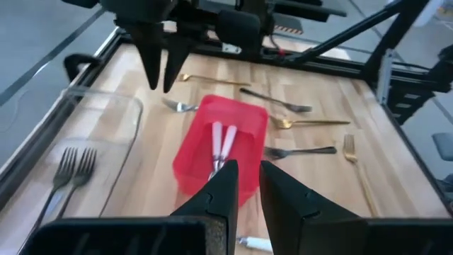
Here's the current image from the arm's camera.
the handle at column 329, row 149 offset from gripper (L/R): right by 7.9 in
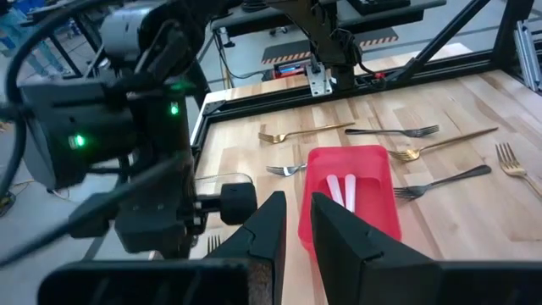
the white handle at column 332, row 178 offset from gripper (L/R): right by 3.7 in
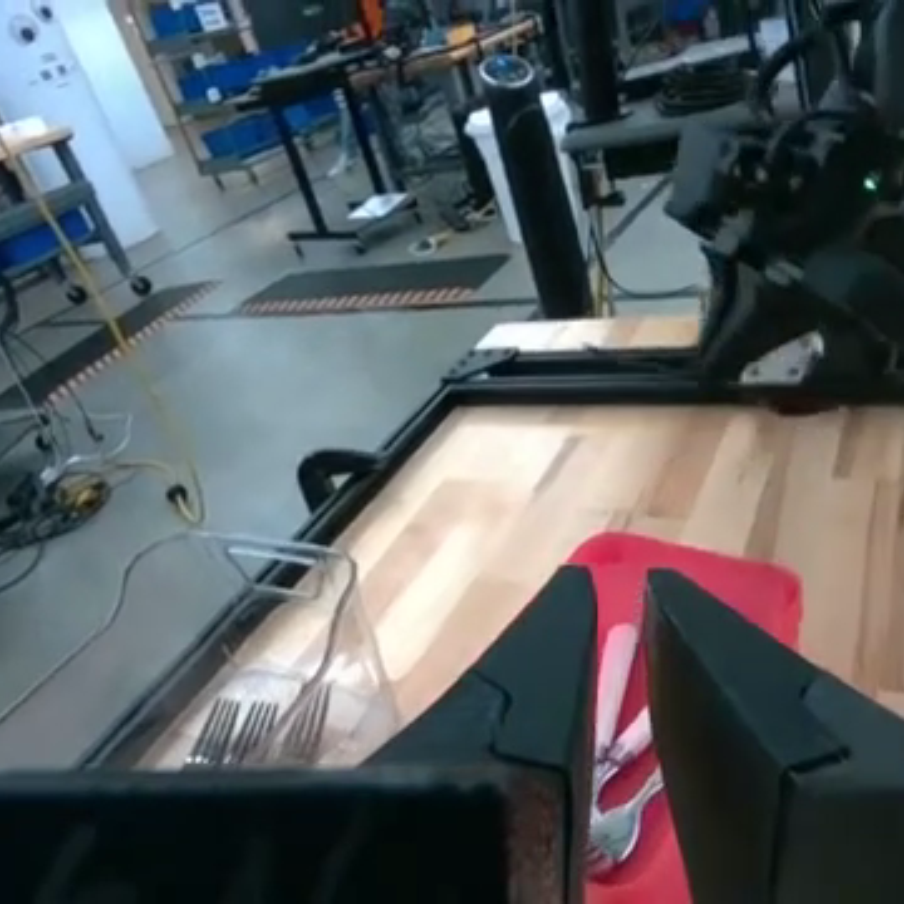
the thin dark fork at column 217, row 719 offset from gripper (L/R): left by 8.1 in
